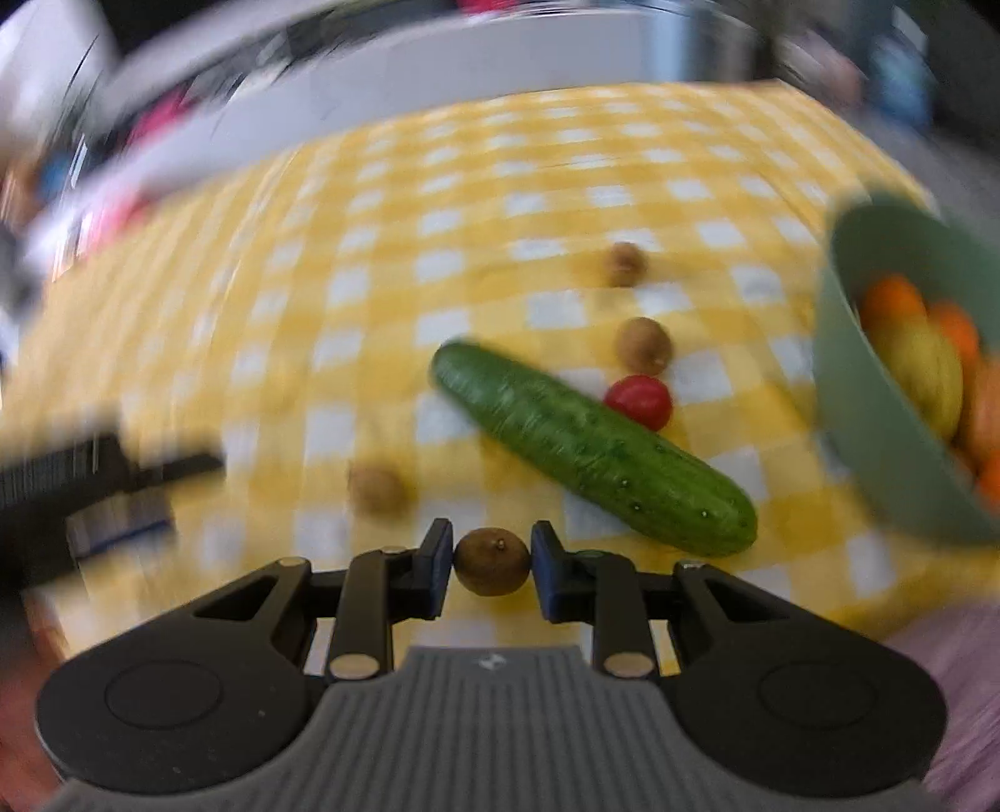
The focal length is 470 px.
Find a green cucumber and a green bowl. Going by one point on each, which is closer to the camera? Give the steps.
Green cucumber: pixel (588, 447), depth ~ 16.9 cm
Green bowl: pixel (869, 425), depth ~ 13.7 cm
Compare the depths: 13.7 < 16.9
Answer: green bowl
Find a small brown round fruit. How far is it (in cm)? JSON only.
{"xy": [492, 561], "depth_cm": 12.6}
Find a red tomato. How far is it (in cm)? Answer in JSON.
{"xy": [639, 401], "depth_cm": 19.0}
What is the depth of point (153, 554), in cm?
21.2
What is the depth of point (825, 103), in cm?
123.2
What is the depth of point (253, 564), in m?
0.201
